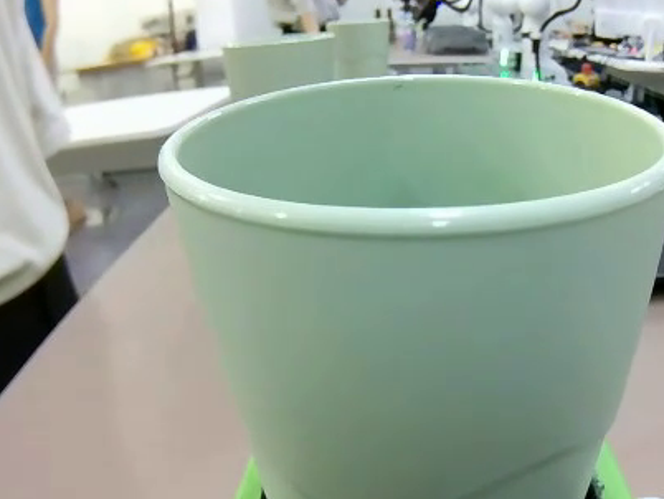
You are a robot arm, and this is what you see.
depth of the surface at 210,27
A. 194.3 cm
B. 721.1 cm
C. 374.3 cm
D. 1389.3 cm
C
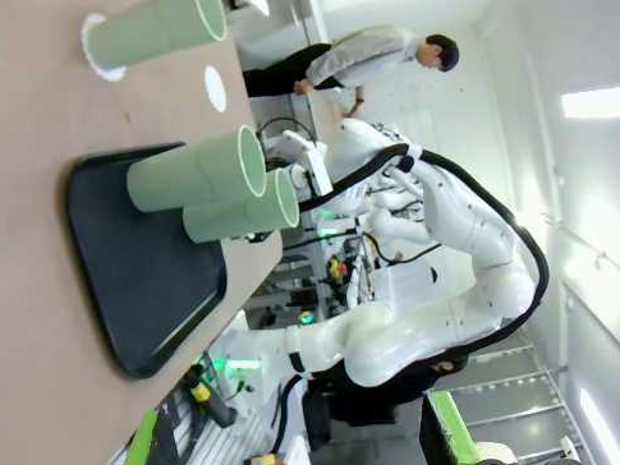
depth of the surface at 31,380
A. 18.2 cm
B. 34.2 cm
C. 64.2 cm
B
